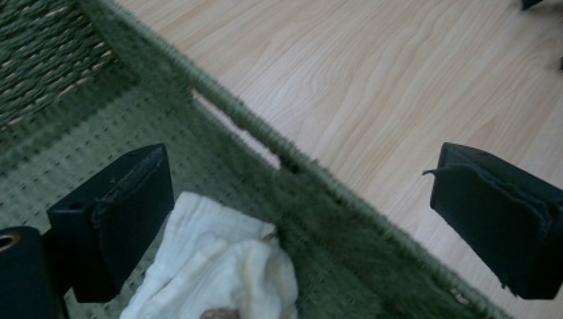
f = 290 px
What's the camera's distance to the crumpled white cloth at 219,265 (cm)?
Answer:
16.6 cm.
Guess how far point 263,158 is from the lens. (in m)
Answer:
0.179 m.
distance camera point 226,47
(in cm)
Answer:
31.5 cm.
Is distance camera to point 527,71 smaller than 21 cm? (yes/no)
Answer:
No.
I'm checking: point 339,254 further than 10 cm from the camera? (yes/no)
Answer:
Yes.
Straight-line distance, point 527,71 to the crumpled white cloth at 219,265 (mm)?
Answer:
375 mm.
